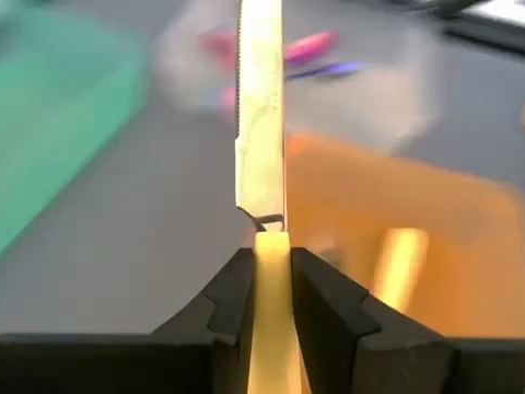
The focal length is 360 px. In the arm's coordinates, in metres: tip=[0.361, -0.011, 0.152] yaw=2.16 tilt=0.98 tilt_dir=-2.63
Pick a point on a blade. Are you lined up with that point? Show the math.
Blade: pixel (259, 72)
Going straight down, the gripper lands at: (270, 262)
Error right in the picture ≈ -0.005 m
Error up in the picture ≈ 0.053 m
Picture right, in the arm's axes = (cos(yaw), sin(yaw)) = (cos(2.16), sin(2.16)) = (-0.556, 0.831)
Picture up, in the arm's axes = (-sin(yaw), cos(yaw)) = (-0.831, -0.556)
Move = error right × picture right + error up × picture up = -0.005 × (-0.556, 0.831) + 0.053 × (-0.831, -0.556) = (-0.041, -0.034) m
Goal = tip + move = (0.361, -0.011) + (-0.041, -0.034) = (0.320, -0.045) m
Length of the move = √((-0.041)² + (-0.034)²) = 0.053 m
Lined up (within 0.02 m)? 0.053 ≥ 0.02, so no
